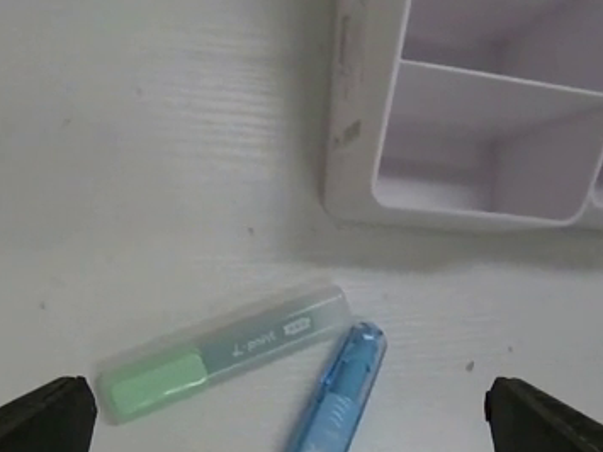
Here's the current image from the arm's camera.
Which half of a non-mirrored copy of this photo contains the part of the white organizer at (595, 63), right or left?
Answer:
right
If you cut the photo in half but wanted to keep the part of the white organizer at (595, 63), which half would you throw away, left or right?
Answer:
left
